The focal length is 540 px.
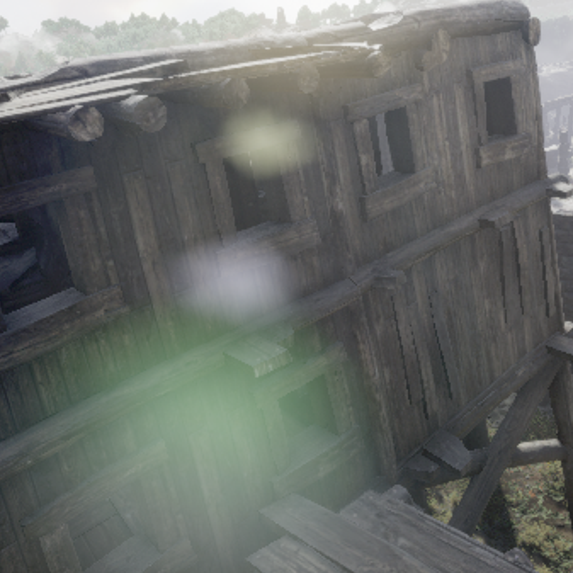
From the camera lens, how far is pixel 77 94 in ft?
12.4

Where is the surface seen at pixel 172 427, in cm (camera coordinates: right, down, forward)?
(-115, 136, 565)

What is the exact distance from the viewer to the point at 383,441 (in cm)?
754

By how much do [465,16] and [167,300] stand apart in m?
5.59

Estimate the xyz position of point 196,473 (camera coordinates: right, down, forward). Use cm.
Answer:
(-95, 188, 593)

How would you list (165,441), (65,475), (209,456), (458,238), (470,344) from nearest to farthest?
(65,475) < (165,441) < (209,456) < (458,238) < (470,344)

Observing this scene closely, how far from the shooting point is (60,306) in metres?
4.76

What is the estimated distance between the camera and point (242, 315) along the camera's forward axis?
5.96 m

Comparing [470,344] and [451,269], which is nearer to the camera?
[451,269]

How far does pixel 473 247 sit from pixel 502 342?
1.82 metres

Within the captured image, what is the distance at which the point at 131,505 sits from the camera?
785 cm

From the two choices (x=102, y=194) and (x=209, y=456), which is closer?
(x=102, y=194)

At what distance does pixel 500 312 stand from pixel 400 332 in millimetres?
2397

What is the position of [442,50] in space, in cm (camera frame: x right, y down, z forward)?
(209, -318, 702)

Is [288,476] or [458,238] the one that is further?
[458,238]

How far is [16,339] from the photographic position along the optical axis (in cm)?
450

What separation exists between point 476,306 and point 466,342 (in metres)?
0.55

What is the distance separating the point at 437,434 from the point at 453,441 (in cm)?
23

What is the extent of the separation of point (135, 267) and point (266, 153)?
2.00m

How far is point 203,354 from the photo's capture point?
18.4 ft

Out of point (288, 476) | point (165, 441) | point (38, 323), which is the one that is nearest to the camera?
point (38, 323)

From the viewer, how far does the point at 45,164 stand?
4429 mm

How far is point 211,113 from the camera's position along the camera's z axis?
532 centimetres
